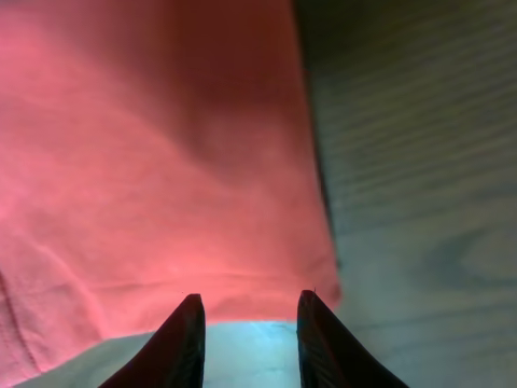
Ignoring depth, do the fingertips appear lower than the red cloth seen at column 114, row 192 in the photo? Yes.
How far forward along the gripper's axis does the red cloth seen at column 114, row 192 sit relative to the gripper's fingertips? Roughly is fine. 76 millimetres.
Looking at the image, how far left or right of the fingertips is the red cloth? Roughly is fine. Left 63 millimetres.
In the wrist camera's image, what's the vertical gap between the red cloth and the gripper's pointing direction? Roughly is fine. Up 3 millimetres.
